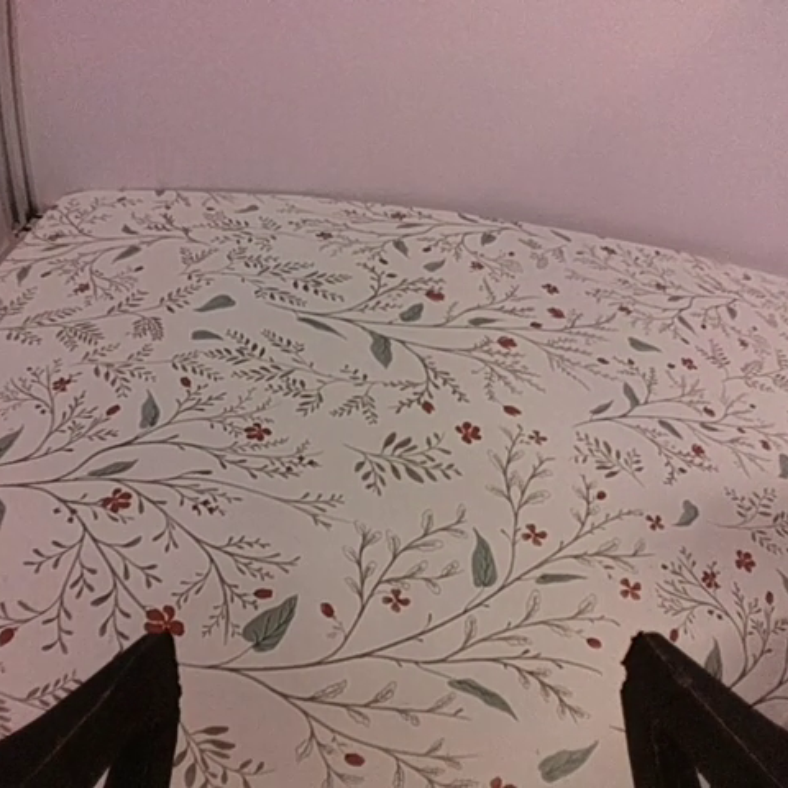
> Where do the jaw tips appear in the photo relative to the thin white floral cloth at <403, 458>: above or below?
In the photo, the jaw tips are below the thin white floral cloth at <403, 458>.
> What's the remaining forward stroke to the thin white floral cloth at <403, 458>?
I'd say 0.209 metres.
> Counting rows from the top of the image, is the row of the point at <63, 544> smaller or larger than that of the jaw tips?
The row number is smaller for the point at <63, 544>.
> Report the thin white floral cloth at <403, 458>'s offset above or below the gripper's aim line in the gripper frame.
Shift 0.088 metres down.
